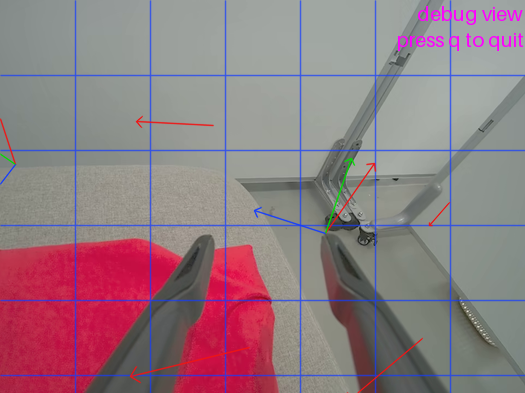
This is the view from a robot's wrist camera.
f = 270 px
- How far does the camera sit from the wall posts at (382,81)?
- Around 29.9 inches
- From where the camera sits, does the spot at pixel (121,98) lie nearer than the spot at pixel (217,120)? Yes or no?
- Yes
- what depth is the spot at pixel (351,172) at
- Around 40.3 inches
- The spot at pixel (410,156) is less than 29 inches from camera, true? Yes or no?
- No
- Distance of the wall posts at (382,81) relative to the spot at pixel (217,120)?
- Around 18.3 inches
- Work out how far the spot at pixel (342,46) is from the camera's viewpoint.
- Around 25.5 inches
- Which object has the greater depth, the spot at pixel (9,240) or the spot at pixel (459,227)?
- The spot at pixel (459,227)
